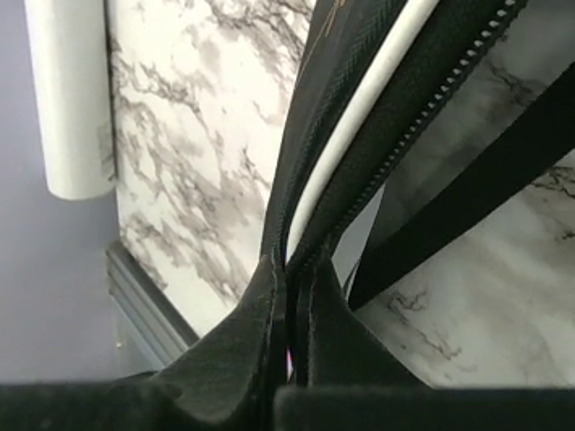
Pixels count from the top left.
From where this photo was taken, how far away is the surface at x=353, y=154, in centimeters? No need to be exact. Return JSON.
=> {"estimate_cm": 10}
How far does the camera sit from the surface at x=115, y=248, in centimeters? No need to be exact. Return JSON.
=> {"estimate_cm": 73}
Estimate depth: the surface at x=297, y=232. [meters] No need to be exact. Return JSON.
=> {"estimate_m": 0.12}
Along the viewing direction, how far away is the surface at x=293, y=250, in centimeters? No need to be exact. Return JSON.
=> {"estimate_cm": 13}
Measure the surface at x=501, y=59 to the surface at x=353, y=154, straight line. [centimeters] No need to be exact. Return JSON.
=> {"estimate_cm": 16}
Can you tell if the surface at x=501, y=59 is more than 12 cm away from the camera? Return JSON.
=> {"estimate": true}
